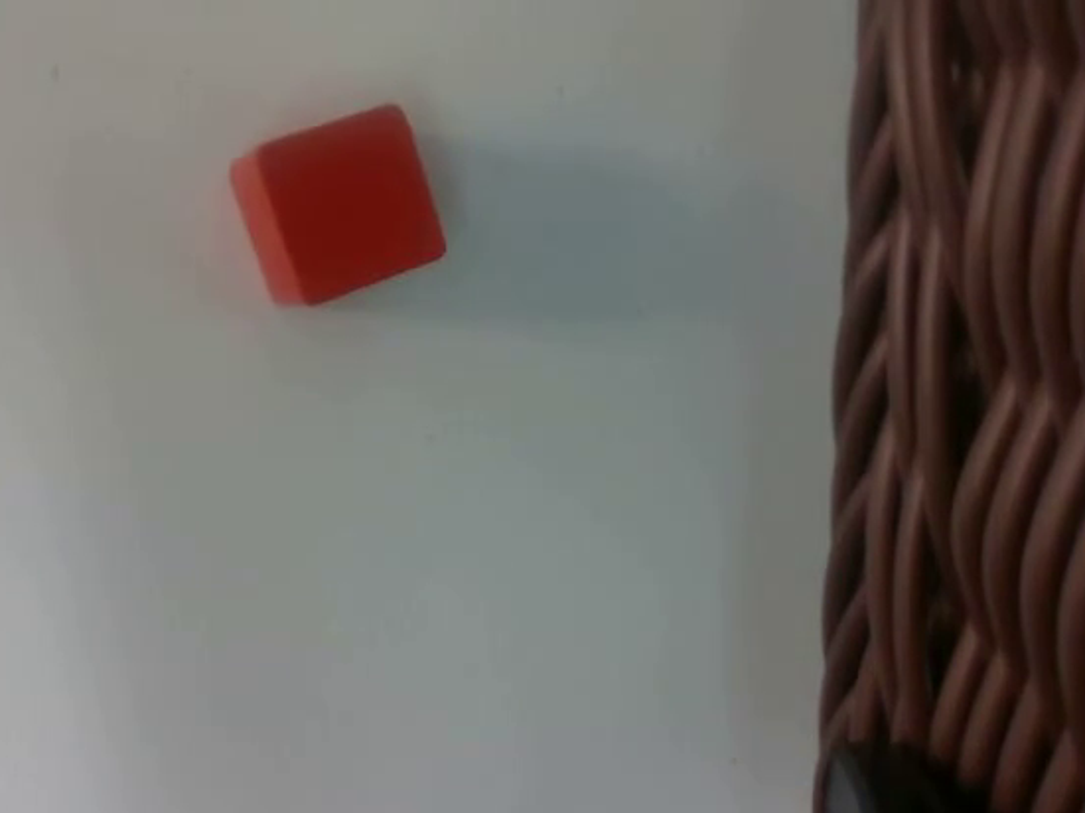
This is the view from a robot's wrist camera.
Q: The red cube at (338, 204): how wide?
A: 3.7 cm
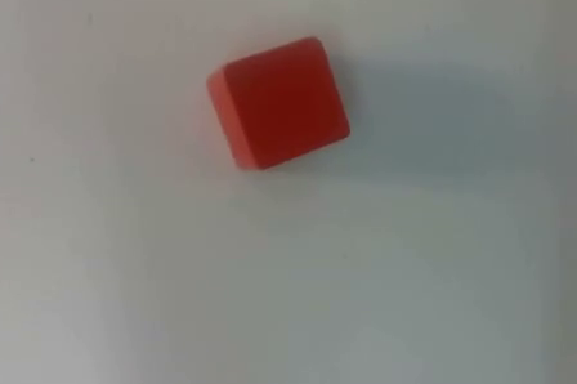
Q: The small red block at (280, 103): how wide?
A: 3.6 cm
